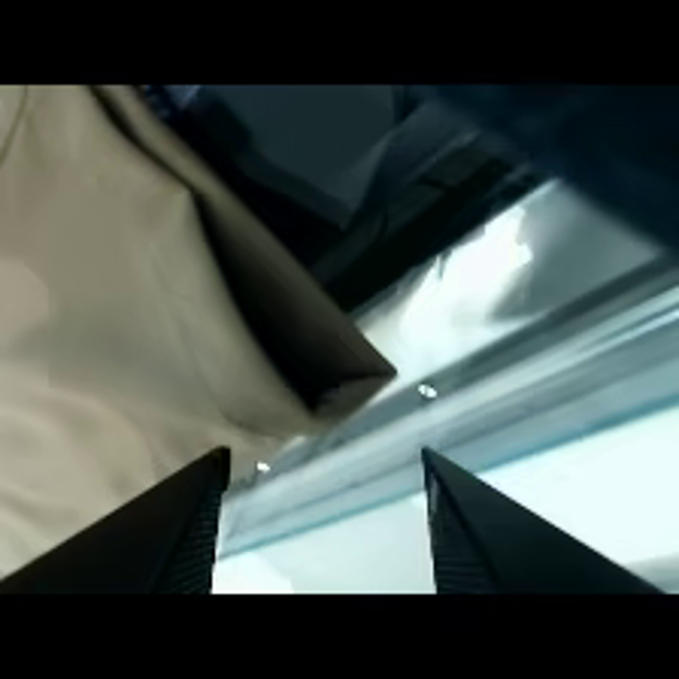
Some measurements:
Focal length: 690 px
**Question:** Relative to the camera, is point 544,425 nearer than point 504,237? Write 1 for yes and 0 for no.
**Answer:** 0

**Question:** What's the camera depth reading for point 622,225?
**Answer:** 14.5 centimeters

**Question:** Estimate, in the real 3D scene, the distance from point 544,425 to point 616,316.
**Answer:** 4.0 centimeters

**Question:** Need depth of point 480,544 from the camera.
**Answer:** 12.5 centimeters

